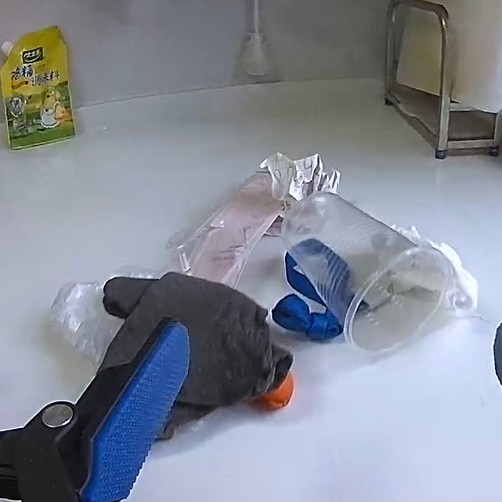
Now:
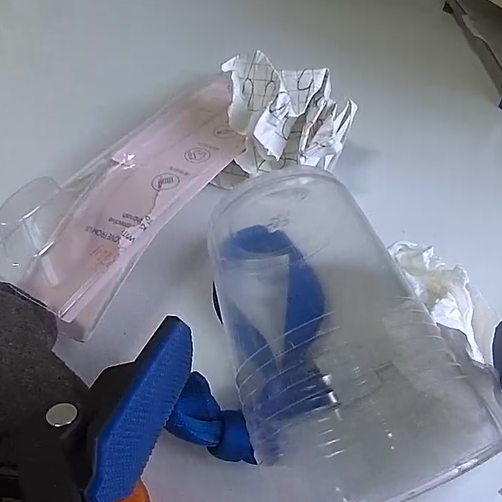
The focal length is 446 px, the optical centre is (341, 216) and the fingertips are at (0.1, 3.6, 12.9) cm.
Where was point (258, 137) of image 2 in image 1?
[292, 194]
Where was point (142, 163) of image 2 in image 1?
[228, 224]
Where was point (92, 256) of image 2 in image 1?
[220, 265]
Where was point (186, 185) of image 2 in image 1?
[258, 228]
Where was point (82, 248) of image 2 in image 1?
[209, 268]
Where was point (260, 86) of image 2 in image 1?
[284, 171]
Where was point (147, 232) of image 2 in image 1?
[247, 248]
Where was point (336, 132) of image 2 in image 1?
[332, 186]
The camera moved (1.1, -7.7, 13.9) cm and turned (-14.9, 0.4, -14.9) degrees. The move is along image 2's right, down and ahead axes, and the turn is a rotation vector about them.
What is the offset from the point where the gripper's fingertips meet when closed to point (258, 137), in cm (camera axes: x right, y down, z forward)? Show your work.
In image 1: (292, 194)
Lens distortion: small
With the camera's turn undone = (292, 194) rotated by (14.9, -0.4, 14.9) degrees = (310, 61)
Disparity in y = 61 - 137 = -76 px
Pixels from centre = 61 - 216 = -155 px
Depth = (focal length × move down - pixels from centre × move ahead) / disparity = (446 × (-7.7) - (-155) × 13.9) / (-76) = (-3434.2 - (-2154.5)) / (-76) = -1279.7 / (-76) = 16.8 cm
Right of the camera = (x - centre x) × depth / focal length = (258 - 341) × 16.8 / 446 = -3.1 cm
Down from the camera = (y - centre y) × depth / focal length = (137 - 216) × 16.8 / 446 = -3.0 cm
Offset = (right, down, depth) - fingertips = (-3.1, -3.0, 16.8) - (0.1, 3.6, 12.9) = (-3.2, -6.6, 3.9) cm
Between the fingers? no
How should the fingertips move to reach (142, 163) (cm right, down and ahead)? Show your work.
In image 1: (228, 224)
Lens distortion: too large to triangulate
Estimated depth ≈ 17.6 cm
Right of the camera ≈ -8.5 cm
Down from the camera ≈ -2.2 cm
Offset = (right, down, depth) - fingertips = (-8.5, -2.2, 17.6) - (0.1, 3.6, 12.9) = (-8.6, -5.8, 4.7) cm
Between the fingers? no
